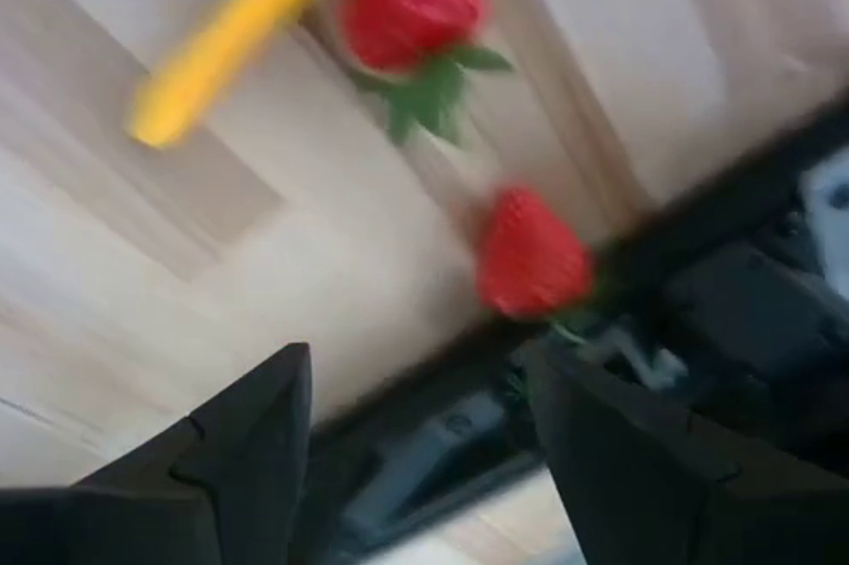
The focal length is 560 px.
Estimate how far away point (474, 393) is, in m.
0.19
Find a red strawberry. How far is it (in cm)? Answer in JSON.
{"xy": [534, 274], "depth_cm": 16.0}
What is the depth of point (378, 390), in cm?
21.9
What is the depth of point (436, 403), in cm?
19.3
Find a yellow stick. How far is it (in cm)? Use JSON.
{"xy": [179, 92], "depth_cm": 13.4}
